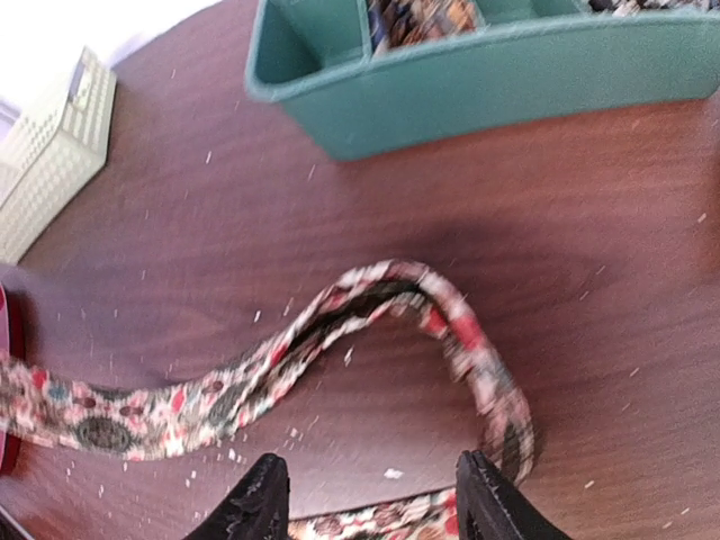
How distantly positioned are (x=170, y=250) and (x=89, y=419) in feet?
0.478

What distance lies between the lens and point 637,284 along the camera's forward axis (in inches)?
6.44

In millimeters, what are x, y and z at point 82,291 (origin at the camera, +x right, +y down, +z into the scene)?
(-287, 25, 315)

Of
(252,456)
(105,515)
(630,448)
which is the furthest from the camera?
(105,515)

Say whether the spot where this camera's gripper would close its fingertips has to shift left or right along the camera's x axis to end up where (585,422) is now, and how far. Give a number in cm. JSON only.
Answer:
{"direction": "right", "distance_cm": 10.6}

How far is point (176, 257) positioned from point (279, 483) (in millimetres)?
235

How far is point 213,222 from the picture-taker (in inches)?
10.64

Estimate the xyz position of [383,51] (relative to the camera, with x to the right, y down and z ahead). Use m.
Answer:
(0.009, -0.112, 0.177)

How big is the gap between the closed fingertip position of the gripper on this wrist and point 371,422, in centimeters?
10.3

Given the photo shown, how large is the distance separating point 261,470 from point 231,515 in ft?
0.062

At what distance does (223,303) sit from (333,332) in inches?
3.61

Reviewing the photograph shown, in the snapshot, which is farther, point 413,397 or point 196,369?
point 196,369

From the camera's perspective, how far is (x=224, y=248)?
25.9 cm

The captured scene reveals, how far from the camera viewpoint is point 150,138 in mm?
342

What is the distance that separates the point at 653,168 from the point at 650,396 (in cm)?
12.8

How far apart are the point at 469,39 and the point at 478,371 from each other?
0.133 m

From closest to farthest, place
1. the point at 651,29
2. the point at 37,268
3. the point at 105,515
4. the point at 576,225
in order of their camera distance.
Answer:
1. the point at 651,29
2. the point at 576,225
3. the point at 105,515
4. the point at 37,268

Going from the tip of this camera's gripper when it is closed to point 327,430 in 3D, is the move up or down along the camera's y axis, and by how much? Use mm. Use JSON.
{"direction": "down", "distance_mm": 35}

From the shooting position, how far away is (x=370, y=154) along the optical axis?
23.1cm

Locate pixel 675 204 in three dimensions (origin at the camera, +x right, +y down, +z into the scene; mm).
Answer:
(175, -36, 165)

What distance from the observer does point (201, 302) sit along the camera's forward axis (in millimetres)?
253

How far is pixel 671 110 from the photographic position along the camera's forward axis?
177 mm

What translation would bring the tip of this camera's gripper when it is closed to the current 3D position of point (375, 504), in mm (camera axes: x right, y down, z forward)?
(4, 72, 86)

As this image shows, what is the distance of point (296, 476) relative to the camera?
0.195 meters

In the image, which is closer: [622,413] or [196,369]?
[622,413]

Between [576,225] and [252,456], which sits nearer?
[576,225]

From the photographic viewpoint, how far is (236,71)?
32.2 cm
